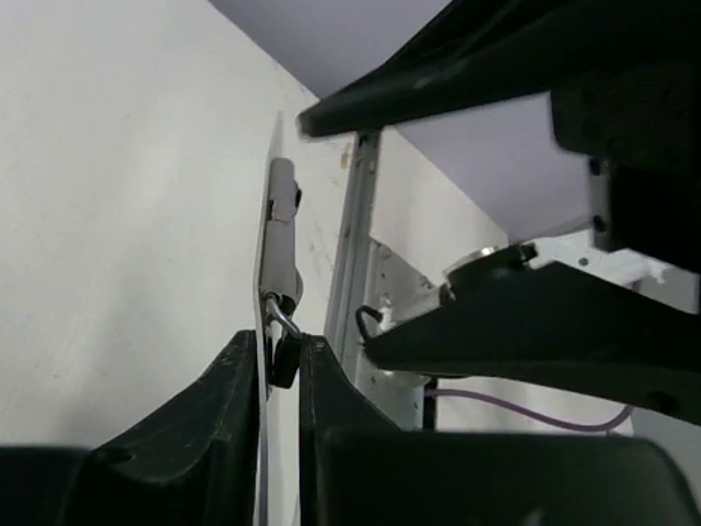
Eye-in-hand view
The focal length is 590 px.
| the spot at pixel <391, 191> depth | 694 millimetres |
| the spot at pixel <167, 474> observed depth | 59 millimetres |
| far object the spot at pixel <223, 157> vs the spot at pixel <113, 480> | the spot at pixel <223, 157> |
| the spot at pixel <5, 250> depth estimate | 342 millimetres |
